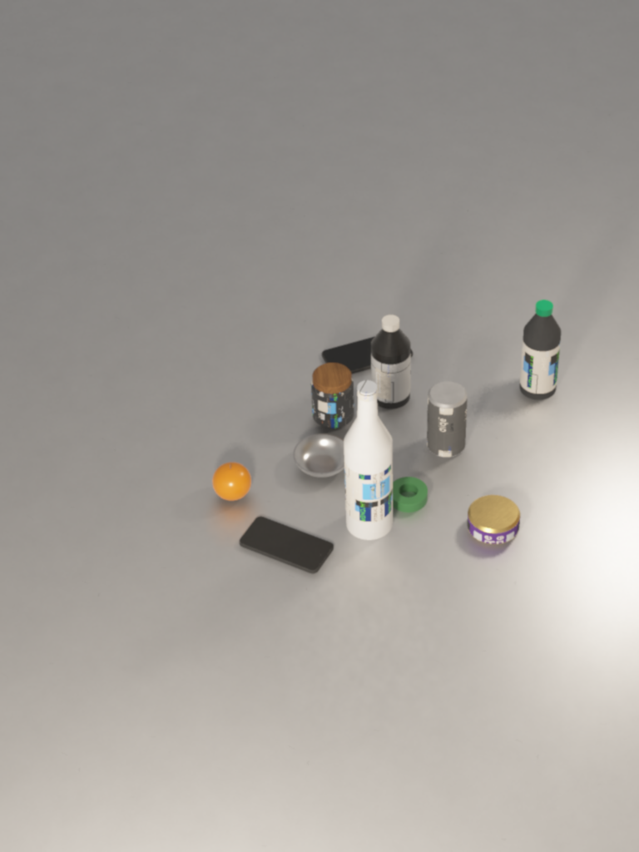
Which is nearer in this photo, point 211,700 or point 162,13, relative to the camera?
point 211,700

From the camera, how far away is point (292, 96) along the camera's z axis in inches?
144.31

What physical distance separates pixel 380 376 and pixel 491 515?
34.8cm

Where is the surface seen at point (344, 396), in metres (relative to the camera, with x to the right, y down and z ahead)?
(0.043, -0.051, 2.837)

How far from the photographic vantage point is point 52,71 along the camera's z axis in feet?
12.372

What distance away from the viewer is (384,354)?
283.6 centimetres

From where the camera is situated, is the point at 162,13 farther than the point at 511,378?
Yes

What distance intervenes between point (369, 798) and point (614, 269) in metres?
1.282

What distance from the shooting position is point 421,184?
3407 millimetres

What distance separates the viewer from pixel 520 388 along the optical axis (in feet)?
9.645

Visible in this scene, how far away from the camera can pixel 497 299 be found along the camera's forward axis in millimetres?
3130

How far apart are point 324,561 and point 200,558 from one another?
20.0 centimetres

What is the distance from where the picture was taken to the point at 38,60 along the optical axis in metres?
3.810

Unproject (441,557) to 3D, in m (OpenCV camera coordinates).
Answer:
(0.196, 0.211, 2.661)

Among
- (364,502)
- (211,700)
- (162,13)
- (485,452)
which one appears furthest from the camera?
(162,13)

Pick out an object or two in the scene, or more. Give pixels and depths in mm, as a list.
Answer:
- bottle [540, 354]: 2849 mm

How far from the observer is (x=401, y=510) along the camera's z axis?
8.975 feet
